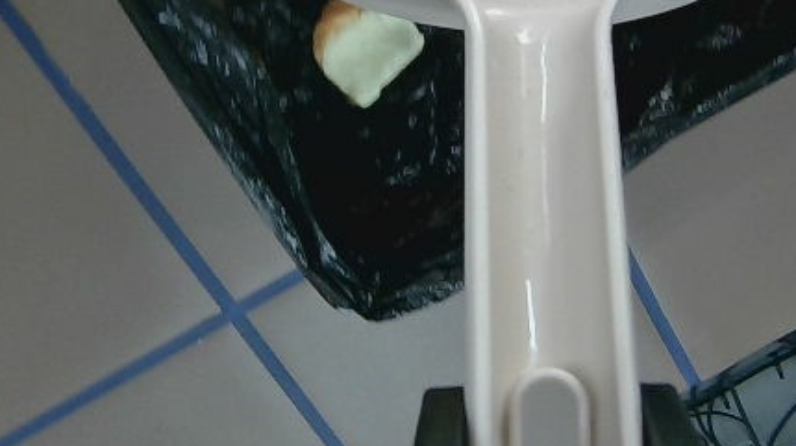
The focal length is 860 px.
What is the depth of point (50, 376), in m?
0.541
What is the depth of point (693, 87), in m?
0.454
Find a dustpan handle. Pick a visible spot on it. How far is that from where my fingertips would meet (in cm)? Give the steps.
Where the fingertips would meet: at (546, 439), depth ≈ 16.0 cm
Dustpan handle: at (547, 245), depth ≈ 16.1 cm
Forward = object depth - fingertip depth = 16.1 - 16.0 = 0.1 cm
Right of the fingertips ≈ 0.0 cm
Down from the fingertips ≈ -3.6 cm
Distance = √(forward² + right² + down²) = √(0.1² + 0.0² + (-3.6)²) = 3.6 cm
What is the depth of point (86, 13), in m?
0.477
